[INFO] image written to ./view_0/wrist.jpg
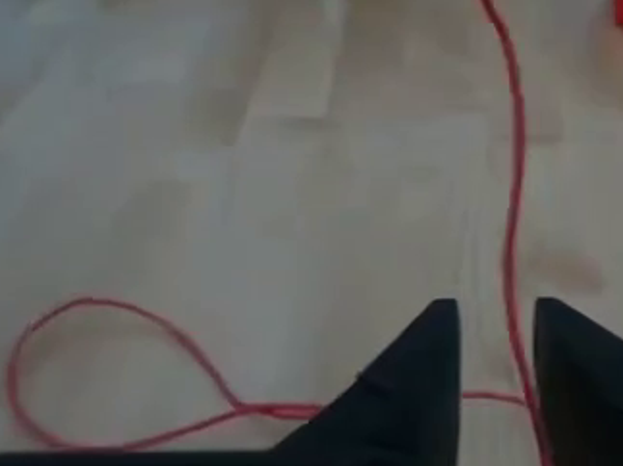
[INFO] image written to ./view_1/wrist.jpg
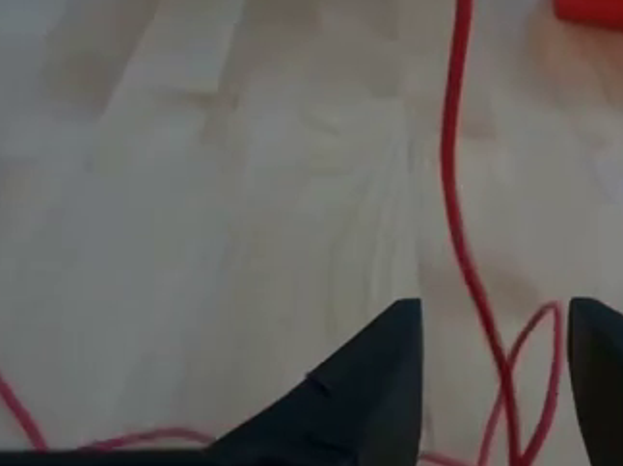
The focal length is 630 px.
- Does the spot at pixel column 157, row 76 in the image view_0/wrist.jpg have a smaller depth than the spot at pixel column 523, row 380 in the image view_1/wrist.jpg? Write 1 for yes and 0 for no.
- 0
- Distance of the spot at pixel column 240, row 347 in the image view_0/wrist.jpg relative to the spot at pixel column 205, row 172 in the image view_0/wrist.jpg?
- Around 0.108 m
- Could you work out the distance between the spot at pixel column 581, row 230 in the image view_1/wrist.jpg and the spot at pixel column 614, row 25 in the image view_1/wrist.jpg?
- Around 0.192 m
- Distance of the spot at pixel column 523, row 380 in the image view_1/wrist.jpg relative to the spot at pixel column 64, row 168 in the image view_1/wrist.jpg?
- Around 0.185 m
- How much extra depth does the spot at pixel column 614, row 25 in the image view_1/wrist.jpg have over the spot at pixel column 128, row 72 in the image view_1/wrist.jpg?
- Around 0.049 m
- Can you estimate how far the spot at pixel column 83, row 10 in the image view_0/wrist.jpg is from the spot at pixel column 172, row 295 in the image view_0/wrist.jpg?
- Around 0.278 m
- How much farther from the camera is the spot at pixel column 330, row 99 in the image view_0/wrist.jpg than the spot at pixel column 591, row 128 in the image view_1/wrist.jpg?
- 0.073 m
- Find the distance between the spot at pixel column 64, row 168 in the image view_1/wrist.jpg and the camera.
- Around 0.256 m
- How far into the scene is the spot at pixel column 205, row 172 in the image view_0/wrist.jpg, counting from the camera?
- Around 0.320 m
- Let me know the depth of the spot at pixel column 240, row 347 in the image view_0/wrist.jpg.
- Around 0.244 m
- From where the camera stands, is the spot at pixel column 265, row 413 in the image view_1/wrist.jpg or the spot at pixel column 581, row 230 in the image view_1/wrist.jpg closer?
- The spot at pixel column 265, row 413 in the image view_1/wrist.jpg
